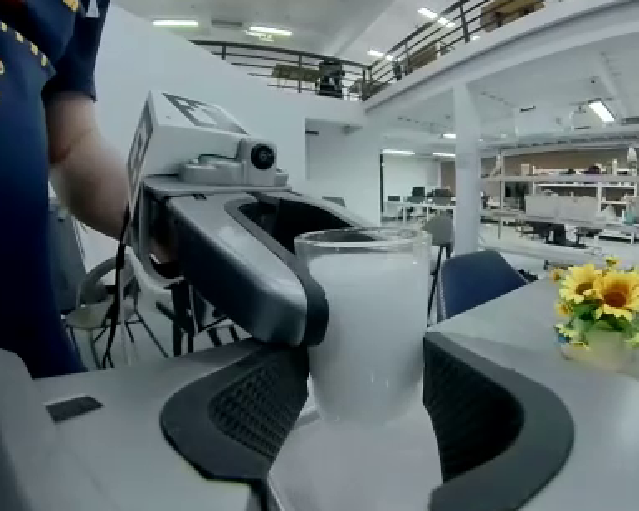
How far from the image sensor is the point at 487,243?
278.1cm

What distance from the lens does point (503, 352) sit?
381 millimetres

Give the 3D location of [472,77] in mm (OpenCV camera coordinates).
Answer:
(1742, -2055, 2100)

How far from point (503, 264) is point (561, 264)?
2180 millimetres

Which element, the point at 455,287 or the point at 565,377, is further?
the point at 455,287

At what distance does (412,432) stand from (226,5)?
305.87 inches

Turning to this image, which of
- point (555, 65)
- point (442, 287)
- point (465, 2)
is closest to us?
point (442, 287)

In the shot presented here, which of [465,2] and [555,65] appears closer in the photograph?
[555,65]

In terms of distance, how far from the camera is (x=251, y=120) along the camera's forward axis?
248.5cm

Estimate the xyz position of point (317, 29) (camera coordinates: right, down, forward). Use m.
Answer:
(-0.294, -6.234, 5.307)

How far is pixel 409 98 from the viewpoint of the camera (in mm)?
3215

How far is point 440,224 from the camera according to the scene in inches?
74.85

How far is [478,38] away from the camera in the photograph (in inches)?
69.66

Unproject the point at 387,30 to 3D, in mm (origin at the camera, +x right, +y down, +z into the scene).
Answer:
(1644, -6034, 4923)

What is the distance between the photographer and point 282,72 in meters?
3.96

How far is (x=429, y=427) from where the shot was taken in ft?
0.88

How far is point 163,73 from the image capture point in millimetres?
1889

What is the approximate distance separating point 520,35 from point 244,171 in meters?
3.08

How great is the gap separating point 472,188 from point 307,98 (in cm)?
321.5

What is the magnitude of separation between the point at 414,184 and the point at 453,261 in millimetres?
7136

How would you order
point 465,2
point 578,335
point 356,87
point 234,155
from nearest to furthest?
point 234,155
point 578,335
point 465,2
point 356,87

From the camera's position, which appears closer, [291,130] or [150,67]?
[150,67]

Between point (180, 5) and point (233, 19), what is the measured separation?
1.42 m
